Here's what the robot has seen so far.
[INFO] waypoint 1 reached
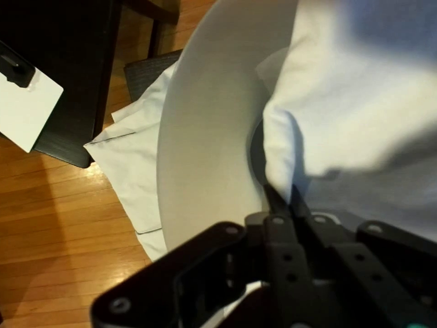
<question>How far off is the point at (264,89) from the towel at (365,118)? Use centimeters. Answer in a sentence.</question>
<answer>Going straight from the towel at (365,118) to the point at (264,89) covers 6.0 centimeters.</answer>
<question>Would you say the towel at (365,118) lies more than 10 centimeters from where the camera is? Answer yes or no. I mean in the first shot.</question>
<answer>yes</answer>
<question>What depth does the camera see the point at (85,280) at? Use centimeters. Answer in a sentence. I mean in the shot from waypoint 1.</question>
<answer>The camera is separated from the point at (85,280) by 147.3 centimeters.</answer>
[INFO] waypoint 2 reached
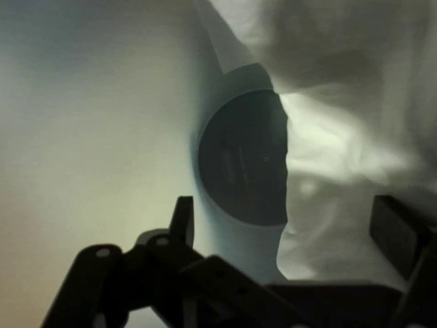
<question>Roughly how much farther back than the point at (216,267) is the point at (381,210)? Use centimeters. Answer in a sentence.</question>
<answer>Along the optical axis, the point at (381,210) is offset behind the point at (216,267) by 5.7 centimeters.</answer>
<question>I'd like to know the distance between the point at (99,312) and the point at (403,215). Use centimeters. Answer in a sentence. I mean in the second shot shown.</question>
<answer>The Euclidean distance from the point at (99,312) to the point at (403,215) measures 11.7 centimeters.</answer>
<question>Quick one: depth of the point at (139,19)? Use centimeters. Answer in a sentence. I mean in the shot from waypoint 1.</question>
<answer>The point at (139,19) lies at roughly 120.6 centimeters from the camera.</answer>
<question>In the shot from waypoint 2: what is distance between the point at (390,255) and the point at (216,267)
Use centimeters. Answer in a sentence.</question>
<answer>Measured in 3D, the distance from the point at (390,255) to the point at (216,267) is 9.0 centimeters.</answer>
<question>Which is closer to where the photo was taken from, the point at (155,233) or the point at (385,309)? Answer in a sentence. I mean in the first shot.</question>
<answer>Of the point at (385,309) and the point at (155,233), the one nearer the lens is the point at (385,309).</answer>
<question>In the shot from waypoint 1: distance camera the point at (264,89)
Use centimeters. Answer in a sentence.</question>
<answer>From where the picture was taken, the point at (264,89) is about 19.0 centimeters away.</answer>
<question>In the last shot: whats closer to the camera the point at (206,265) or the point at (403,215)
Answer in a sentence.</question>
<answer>Of the point at (206,265) and the point at (403,215), nearest the camera position is the point at (206,265).</answer>
